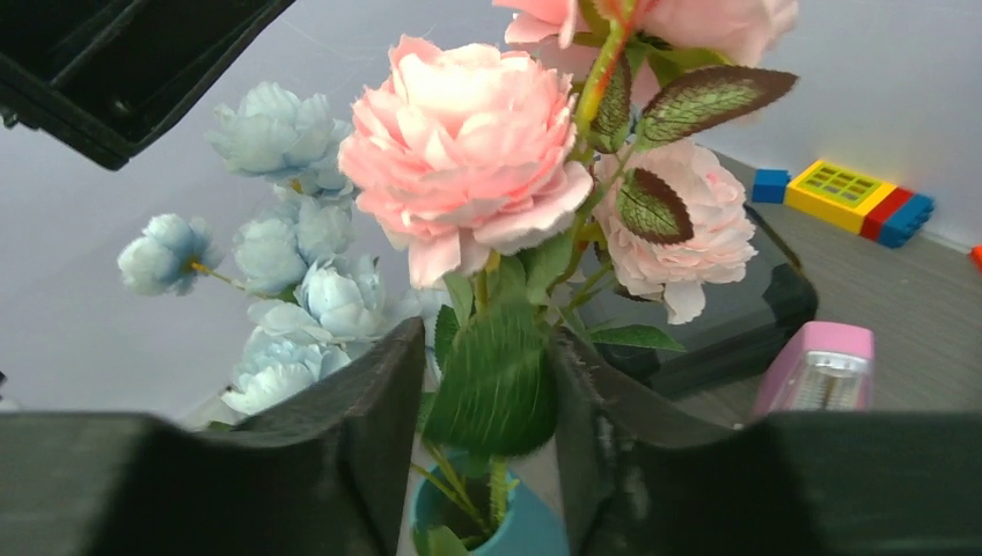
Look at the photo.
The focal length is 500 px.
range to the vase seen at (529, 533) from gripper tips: 23.7 centimeters
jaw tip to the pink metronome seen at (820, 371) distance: 28.3 centimeters
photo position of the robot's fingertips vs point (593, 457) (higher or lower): higher
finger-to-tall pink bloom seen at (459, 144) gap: 5.7 centimeters
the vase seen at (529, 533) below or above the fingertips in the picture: below
